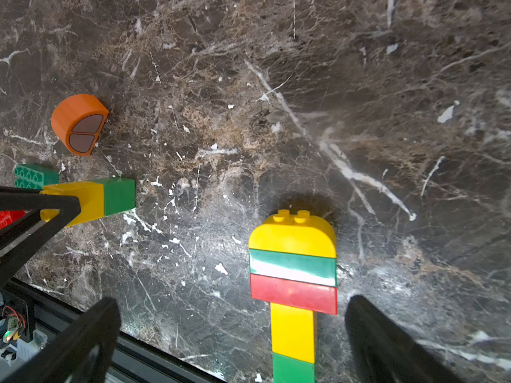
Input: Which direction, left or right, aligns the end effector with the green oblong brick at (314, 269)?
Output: right
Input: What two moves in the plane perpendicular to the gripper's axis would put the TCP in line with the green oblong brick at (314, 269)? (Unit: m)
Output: 0.06 m right, 0.04 m down
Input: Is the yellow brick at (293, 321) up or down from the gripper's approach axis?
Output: down
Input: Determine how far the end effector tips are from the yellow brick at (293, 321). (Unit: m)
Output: 0.11 m
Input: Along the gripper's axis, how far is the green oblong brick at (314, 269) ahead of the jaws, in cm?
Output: 6 cm
